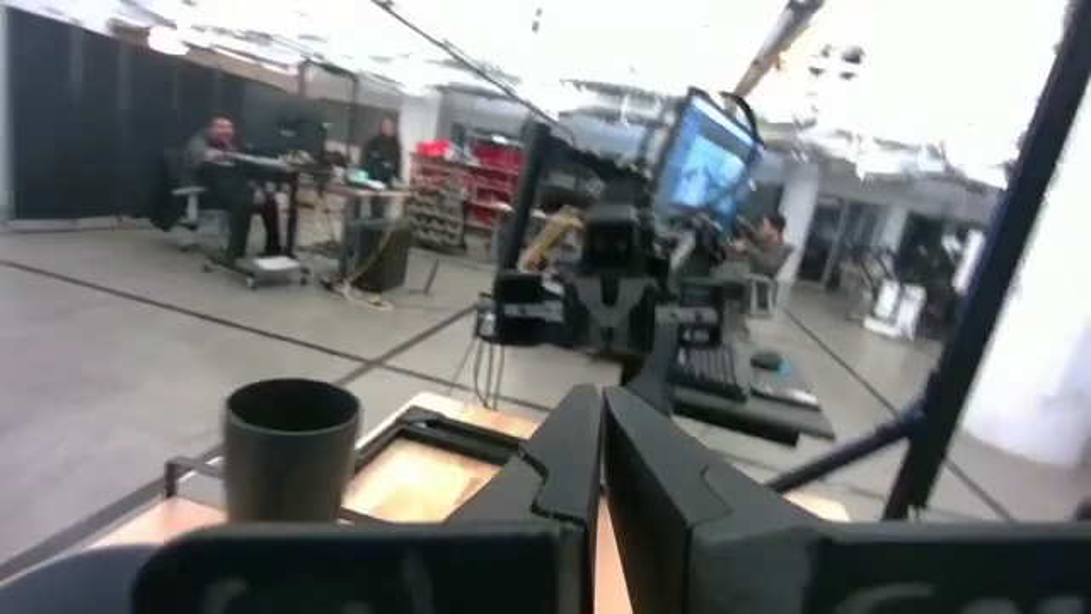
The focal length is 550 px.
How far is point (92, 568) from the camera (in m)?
0.235
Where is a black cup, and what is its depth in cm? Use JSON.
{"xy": [294, 417], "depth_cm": 31.6}
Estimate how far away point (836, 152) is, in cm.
393.2
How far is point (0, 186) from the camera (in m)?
3.553
